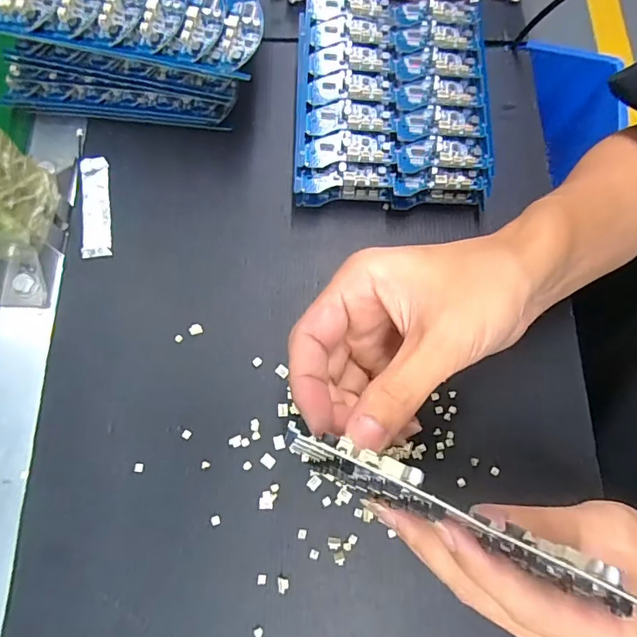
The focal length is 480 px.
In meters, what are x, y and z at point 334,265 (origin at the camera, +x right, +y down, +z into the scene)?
(0.012, -0.039, 0.347)

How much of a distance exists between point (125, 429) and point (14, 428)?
0.074m

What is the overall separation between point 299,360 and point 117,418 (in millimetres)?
174

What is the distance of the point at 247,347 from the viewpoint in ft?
1.080

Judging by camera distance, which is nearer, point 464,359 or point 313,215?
point 464,359

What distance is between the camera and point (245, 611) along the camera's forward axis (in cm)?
28.9

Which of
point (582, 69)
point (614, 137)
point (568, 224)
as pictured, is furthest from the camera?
point (582, 69)

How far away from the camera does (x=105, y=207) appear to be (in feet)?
1.137

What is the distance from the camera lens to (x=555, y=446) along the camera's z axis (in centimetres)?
31.3

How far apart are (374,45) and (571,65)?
0.858 m

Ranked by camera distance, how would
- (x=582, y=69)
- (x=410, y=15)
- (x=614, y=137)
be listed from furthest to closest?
(x=582, y=69), (x=410, y=15), (x=614, y=137)

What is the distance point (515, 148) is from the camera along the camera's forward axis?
1.260 feet

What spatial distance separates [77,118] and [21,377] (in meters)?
0.198

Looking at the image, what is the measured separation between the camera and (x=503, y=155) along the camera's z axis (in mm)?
383

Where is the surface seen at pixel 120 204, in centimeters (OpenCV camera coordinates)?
(-14.5, -8.4, 34.9)

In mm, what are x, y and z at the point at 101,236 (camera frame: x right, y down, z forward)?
(-154, -59, 340)

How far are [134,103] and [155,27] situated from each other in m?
0.065

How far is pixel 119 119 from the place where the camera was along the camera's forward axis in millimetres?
361

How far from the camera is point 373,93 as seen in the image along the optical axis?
34.3 cm

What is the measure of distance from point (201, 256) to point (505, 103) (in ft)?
0.917

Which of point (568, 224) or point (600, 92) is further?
point (600, 92)

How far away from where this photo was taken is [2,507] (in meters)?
0.302
